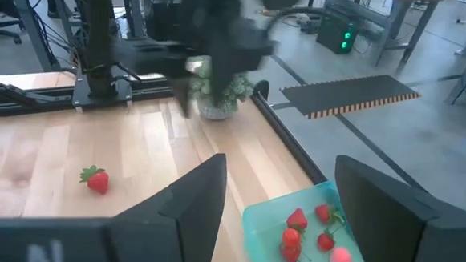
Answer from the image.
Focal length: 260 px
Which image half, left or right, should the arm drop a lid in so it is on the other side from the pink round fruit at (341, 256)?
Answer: Left
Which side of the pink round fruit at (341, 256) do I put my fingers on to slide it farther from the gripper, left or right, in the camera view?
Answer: Left
